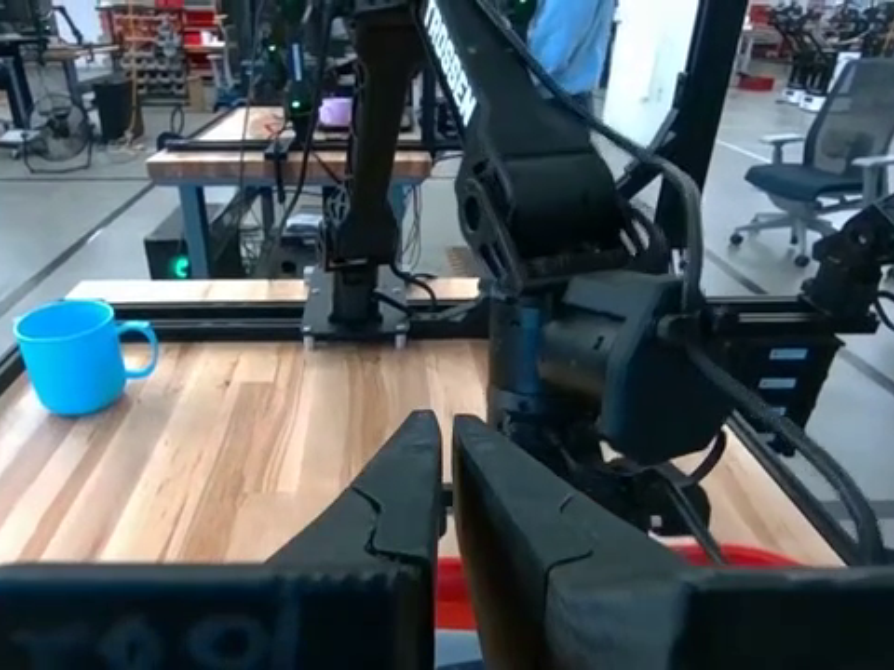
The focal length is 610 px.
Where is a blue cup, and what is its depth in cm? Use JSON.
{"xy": [81, 350], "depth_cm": 55.2}
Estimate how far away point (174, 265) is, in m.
2.13
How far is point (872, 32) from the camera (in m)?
4.21
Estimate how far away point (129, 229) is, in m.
3.70
